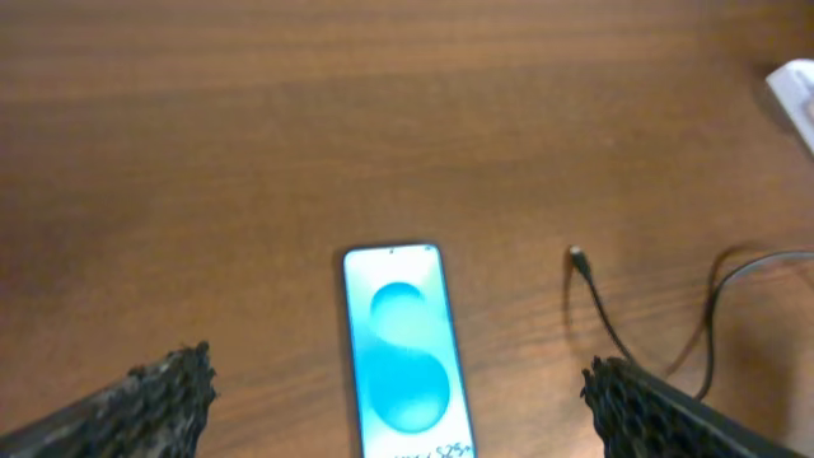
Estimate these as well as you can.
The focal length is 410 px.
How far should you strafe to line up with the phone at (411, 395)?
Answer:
3 mm right.
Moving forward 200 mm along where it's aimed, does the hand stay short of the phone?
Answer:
No.
